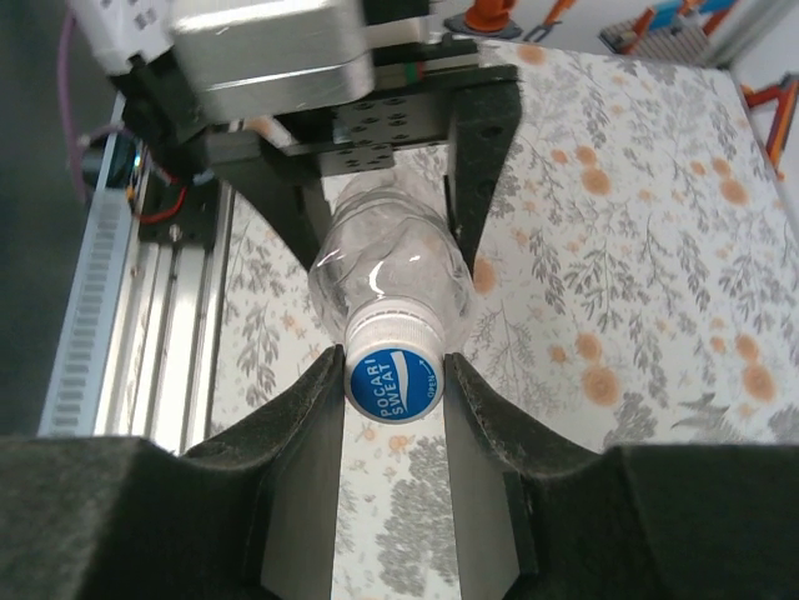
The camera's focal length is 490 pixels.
width of the white cap in scene (cm): 2.7
